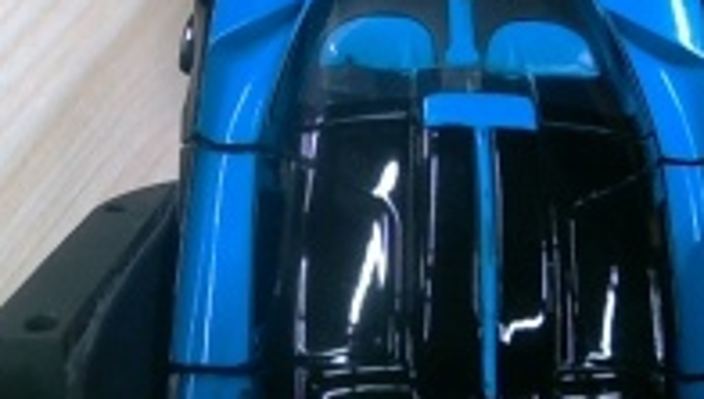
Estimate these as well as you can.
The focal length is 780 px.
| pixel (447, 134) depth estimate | 7.8 centimeters |
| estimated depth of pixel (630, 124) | 8.1 centimeters |
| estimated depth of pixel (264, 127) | 8.1 centimeters |
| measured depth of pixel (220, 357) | 7.6 centimeters |
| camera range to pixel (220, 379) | 7.5 centimeters |
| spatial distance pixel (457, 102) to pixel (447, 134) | 0.4 centimeters |
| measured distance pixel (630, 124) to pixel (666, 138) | 0.4 centimeters |
